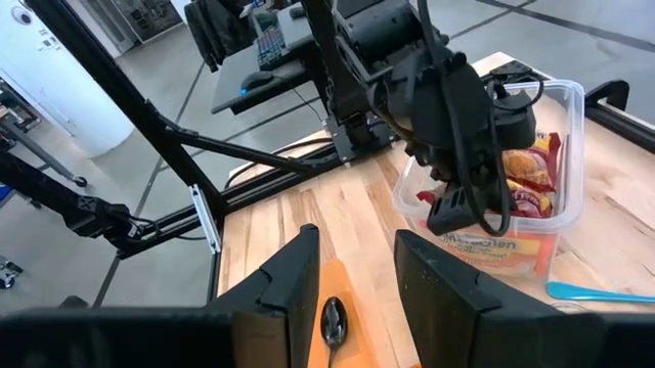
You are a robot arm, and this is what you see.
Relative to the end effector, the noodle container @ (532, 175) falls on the right.
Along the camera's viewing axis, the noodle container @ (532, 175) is 0.428 m out.
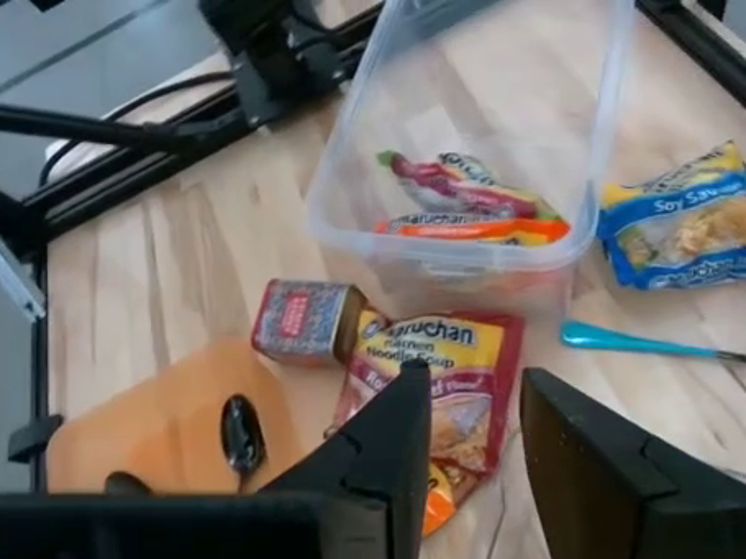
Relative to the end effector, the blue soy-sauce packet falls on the right.
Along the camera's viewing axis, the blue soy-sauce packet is 0.388 m out.
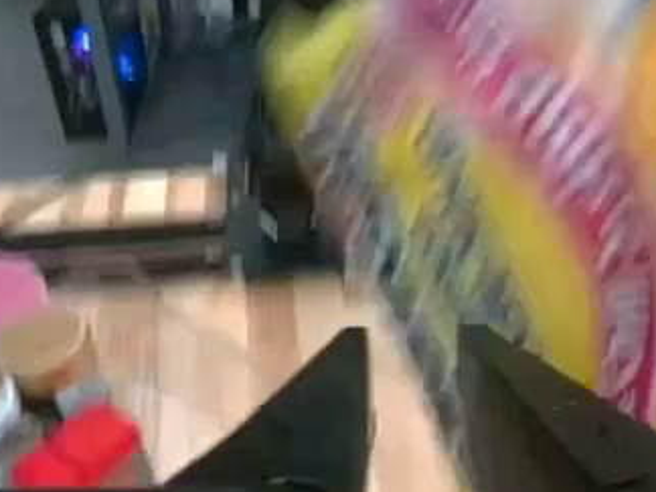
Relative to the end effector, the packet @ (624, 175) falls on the right.
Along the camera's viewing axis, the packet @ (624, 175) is 0.097 m out.
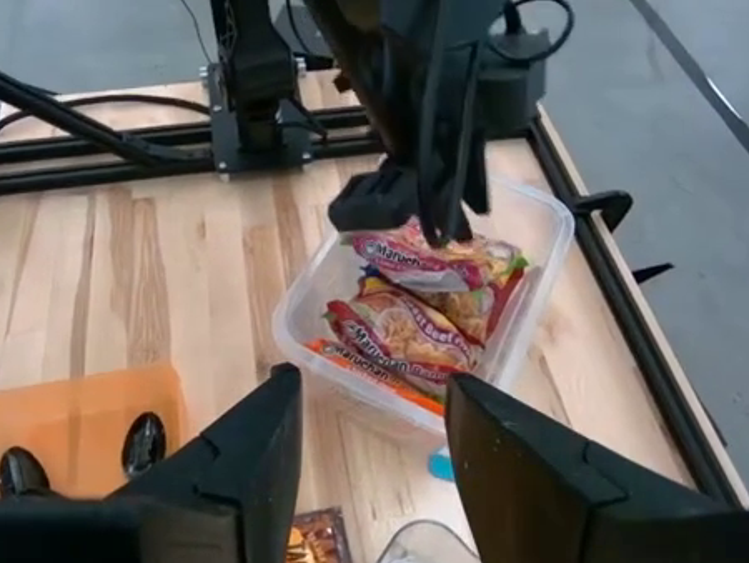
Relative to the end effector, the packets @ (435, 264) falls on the right.
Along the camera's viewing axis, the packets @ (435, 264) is 0.491 m out.
